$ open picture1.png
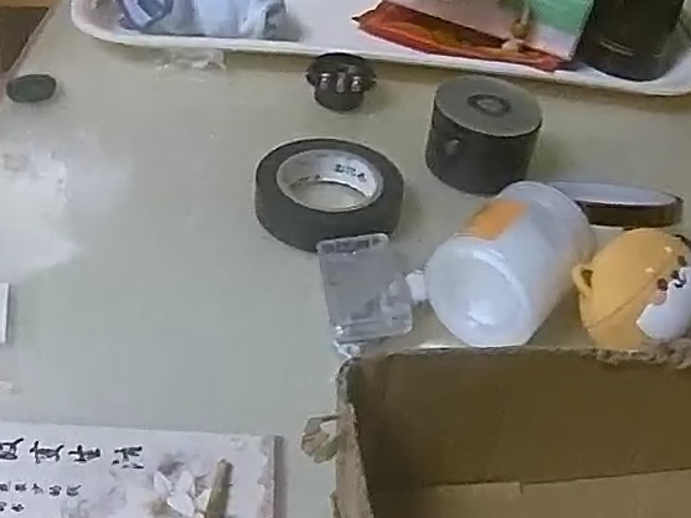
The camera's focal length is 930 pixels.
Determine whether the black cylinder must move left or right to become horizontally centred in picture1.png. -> left
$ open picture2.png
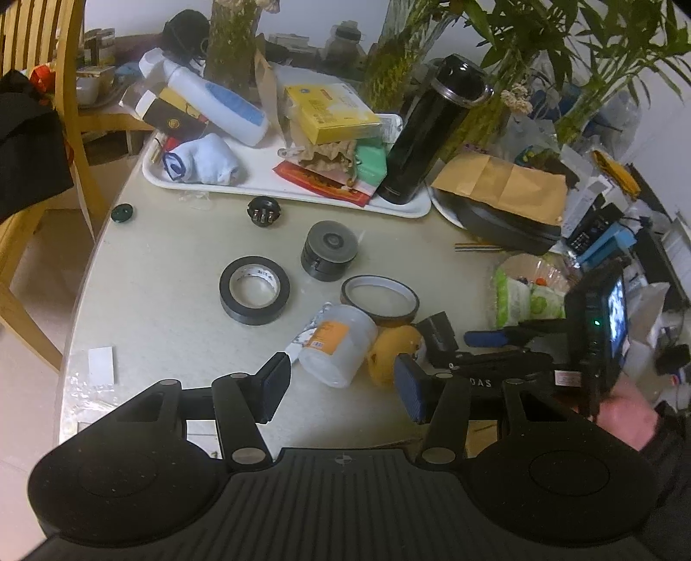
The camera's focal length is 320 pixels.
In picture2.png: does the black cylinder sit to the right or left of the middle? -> right
